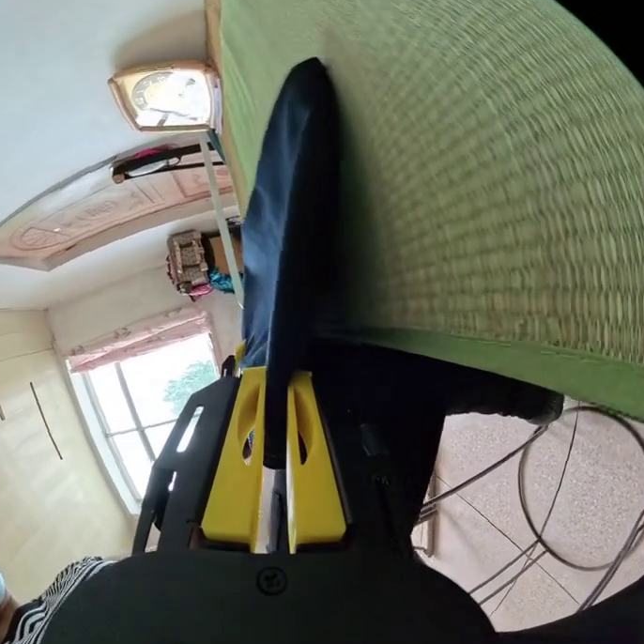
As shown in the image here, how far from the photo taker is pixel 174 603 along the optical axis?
0.024 meters

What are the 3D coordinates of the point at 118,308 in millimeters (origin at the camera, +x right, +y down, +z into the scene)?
(-2193, -263, 2355)

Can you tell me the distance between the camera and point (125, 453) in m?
2.530

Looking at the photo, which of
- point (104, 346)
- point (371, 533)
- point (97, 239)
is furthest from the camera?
point (104, 346)

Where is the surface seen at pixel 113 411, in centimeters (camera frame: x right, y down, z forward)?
(-261.6, 102.0, 247.5)

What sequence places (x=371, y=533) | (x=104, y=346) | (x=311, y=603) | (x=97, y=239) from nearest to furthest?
1. (x=311, y=603)
2. (x=371, y=533)
3. (x=97, y=239)
4. (x=104, y=346)

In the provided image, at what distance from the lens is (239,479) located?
62 mm

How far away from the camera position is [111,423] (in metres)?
2.473

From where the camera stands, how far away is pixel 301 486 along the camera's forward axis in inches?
2.47

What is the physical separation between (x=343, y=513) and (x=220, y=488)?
0.035m

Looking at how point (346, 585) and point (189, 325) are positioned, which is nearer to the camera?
point (346, 585)

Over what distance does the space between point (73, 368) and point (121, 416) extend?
876 mm

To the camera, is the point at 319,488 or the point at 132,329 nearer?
the point at 319,488

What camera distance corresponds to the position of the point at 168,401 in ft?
8.728

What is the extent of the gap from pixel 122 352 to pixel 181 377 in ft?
2.479

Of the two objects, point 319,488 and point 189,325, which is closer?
point 319,488

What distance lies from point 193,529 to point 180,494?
11mm

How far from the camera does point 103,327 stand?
7.592 feet

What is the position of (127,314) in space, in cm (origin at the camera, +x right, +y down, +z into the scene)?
(-209.5, -17.9, 238.5)

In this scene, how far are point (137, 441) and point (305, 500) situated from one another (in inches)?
146.79

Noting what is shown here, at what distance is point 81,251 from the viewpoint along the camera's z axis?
1.429m

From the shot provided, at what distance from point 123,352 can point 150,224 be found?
5.231ft

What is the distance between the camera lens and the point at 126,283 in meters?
2.362
